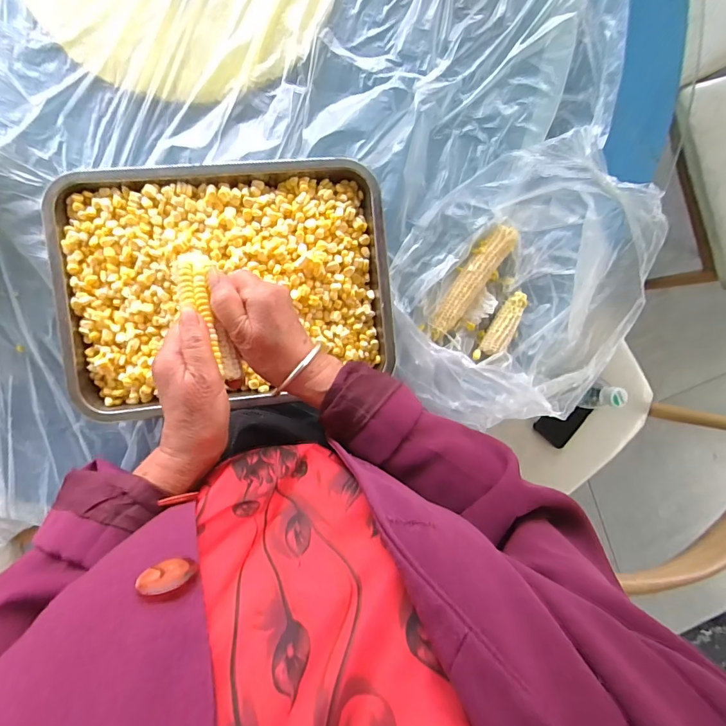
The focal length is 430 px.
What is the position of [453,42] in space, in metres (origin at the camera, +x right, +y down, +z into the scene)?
(0.109, -0.386, 0.512)

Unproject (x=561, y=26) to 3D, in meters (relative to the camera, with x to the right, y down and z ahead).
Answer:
(0.247, -0.420, 0.531)

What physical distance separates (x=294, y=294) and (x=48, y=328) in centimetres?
28.3

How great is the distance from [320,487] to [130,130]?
1.504ft

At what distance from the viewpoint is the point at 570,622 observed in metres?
0.209

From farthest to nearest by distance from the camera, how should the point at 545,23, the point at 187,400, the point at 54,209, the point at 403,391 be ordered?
the point at 545,23 → the point at 54,209 → the point at 403,391 → the point at 187,400

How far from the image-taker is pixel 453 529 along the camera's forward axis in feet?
0.808

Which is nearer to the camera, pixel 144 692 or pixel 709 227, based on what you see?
pixel 144 692

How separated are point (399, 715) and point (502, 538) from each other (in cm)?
16.8

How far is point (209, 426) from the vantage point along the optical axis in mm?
313

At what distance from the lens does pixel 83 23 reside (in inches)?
18.26

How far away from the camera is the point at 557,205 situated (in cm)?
53.5

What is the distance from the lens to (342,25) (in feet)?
1.639

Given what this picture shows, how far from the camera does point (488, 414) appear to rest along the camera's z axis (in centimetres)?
50.8

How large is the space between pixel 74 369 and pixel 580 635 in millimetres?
491

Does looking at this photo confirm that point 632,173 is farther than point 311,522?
Yes

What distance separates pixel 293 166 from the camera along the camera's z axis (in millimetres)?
461

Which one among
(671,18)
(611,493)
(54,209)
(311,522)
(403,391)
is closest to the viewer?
(311,522)

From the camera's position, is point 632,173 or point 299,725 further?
point 632,173

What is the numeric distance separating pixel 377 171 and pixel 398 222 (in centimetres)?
6.2

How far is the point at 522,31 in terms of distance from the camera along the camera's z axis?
524mm

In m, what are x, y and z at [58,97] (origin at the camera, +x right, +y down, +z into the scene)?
(-0.331, -0.288, 0.463)

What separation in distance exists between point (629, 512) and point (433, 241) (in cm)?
137.5
